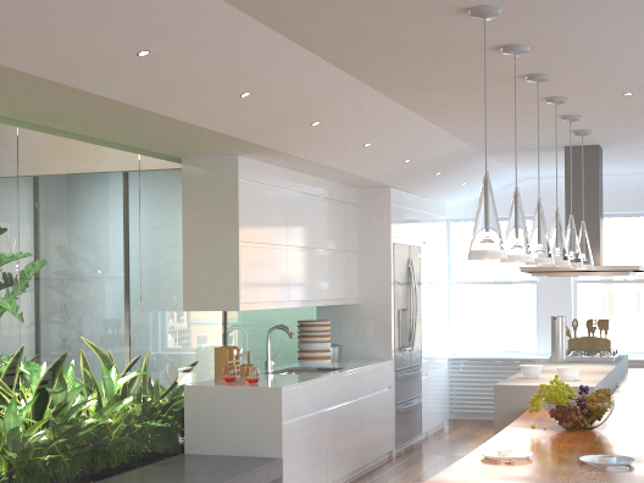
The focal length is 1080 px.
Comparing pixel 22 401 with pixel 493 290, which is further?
pixel 493 290

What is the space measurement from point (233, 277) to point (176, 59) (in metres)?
2.44

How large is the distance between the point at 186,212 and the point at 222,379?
118cm

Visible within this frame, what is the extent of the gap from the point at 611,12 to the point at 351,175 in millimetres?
3897

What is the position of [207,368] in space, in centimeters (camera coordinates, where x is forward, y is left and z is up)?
(728, 77, -86)

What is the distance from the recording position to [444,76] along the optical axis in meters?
5.67

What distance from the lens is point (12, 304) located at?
207 inches

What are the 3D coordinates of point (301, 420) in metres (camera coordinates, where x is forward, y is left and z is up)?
(7.00, 0.13, -1.16)

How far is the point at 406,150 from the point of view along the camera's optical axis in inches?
310

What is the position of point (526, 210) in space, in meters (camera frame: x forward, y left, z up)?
(11.30, -2.14, 0.32)

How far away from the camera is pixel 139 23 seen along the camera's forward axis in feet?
13.5

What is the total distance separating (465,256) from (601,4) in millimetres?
7490

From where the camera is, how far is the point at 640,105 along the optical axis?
6.63 m

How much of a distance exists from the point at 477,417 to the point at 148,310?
575 centimetres

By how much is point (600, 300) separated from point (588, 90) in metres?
5.37

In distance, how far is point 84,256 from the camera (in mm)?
5884

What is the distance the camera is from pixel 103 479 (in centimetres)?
598

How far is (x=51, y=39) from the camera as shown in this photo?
13.1 feet

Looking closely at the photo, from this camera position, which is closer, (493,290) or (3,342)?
(3,342)

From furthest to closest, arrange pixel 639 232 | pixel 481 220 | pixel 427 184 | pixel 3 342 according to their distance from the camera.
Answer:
pixel 639 232 > pixel 427 184 > pixel 3 342 > pixel 481 220

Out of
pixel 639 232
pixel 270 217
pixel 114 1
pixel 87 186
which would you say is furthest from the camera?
pixel 639 232

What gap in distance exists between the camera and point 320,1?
165 inches

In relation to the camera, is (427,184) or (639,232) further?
(639,232)
